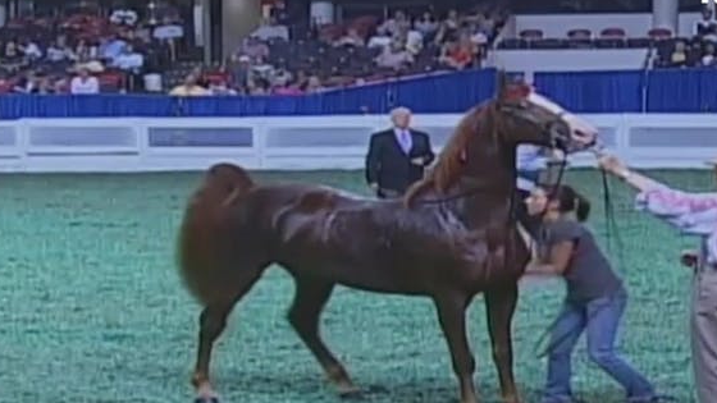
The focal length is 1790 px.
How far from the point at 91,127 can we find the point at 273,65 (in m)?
10.1

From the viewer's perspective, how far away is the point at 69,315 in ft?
42.2

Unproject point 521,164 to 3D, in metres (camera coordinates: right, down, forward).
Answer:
(0.95, -0.22, 10.40)

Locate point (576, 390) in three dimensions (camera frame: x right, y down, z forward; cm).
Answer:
(120, 104, 985)

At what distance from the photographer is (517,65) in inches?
1507

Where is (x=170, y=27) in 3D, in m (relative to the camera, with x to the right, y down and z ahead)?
(-4.56, -4.23, 43.64)

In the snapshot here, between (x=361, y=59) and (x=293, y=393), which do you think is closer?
(x=293, y=393)

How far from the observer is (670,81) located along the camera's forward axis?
28.5m

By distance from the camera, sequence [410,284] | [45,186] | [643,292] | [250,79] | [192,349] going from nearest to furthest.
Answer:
1. [410,284]
2. [192,349]
3. [643,292]
4. [45,186]
5. [250,79]

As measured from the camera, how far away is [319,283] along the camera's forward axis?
9653 millimetres

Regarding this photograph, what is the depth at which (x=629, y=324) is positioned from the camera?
1217 cm

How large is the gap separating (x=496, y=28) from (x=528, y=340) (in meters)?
31.3

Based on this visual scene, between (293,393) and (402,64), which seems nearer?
(293,393)

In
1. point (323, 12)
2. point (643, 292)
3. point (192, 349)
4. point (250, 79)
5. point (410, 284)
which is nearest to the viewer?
point (410, 284)

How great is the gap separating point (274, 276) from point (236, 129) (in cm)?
1276

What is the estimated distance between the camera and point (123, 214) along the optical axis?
20585mm

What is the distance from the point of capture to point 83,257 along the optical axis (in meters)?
16.5

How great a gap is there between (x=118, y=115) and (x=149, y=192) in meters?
5.42

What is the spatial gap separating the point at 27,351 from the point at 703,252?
5.00 metres

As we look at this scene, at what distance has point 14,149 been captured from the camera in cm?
2820

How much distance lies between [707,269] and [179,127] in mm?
20604

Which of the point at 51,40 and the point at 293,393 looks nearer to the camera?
the point at 293,393

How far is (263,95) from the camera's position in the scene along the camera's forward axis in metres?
29.1
